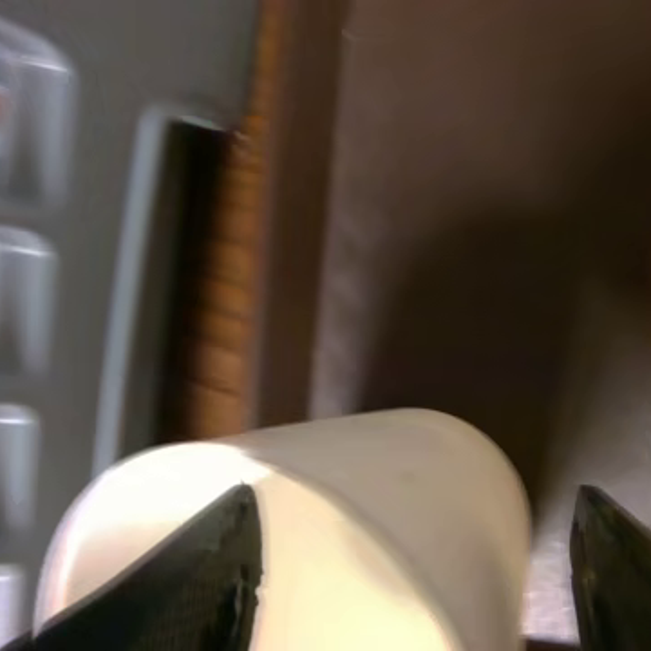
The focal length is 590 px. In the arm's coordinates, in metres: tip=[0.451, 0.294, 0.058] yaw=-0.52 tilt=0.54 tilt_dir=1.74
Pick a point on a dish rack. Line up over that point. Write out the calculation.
Dish rack: pixel (22, 107)
Spot straight below the gripper: (491, 454)
Gap right in the picture ≈ -0.090 m
Gap up in the picture ≈ 0.080 m
Picture right, in the arm's axes = (cos(yaw), sin(yaw)) = (cos(-0.52), sin(-0.52)) = (0.868, -0.497)
Picture up, in the arm's axes = (-sin(yaw), cos(yaw)) = (0.497, 0.868)
Move = gap right × picture right + gap up × picture up = -0.090 × (0.868, -0.497) + 0.080 × (0.497, 0.868) = (-0.038, 0.114) m
New position = tip + move = (0.451, 0.294) + (-0.038, 0.114) = (0.413, 0.408) m
Distance to move = √((-0.038)² + 0.114²) = 0.120 m
Lined up before moving (within 0.02 m)? 0.120 ≥ 0.02, so no
